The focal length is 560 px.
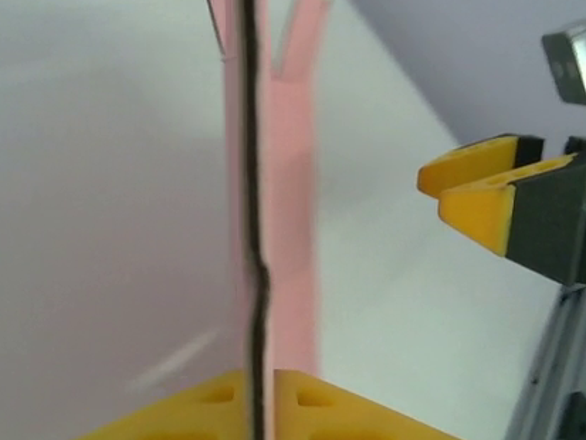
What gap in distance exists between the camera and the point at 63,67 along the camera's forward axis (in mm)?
345

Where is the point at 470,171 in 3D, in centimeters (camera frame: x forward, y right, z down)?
(26.6, 8.2, -2.3)

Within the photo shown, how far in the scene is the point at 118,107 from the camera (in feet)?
1.188

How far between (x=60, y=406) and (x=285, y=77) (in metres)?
0.357

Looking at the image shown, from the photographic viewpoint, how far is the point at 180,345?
1.021 feet

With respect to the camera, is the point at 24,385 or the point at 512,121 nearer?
the point at 24,385

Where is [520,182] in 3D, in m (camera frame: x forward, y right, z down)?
(0.247, 0.097, -0.016)

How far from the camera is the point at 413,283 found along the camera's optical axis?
0.498 m

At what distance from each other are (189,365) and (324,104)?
1.031ft

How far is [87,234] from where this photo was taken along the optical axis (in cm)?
30.2

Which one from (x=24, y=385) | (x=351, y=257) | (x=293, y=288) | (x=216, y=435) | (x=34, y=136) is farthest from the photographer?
(x=351, y=257)

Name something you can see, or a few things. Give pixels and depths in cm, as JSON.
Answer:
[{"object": "card", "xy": [287, 180], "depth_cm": 44.4}]

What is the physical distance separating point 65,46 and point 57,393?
0.226 m

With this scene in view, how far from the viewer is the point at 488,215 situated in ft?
0.820

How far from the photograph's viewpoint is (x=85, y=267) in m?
0.293

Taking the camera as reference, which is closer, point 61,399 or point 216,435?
point 216,435

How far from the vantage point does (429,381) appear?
44.5 cm

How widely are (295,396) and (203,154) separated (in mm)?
329
